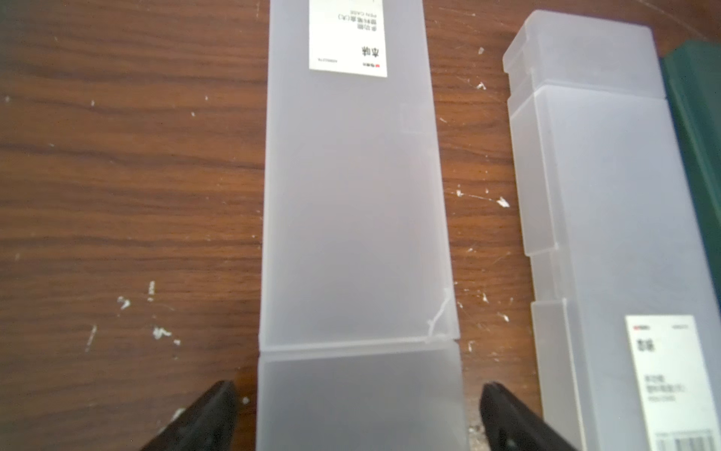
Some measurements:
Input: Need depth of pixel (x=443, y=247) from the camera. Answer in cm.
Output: 10.6 centimetres
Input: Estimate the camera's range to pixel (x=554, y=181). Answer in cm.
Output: 11.9 centimetres
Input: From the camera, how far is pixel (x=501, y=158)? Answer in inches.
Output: 5.6 inches
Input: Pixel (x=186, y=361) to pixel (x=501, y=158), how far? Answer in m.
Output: 0.178 metres
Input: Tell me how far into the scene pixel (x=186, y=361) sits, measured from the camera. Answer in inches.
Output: 4.0 inches
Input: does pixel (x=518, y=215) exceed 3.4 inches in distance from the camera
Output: Yes
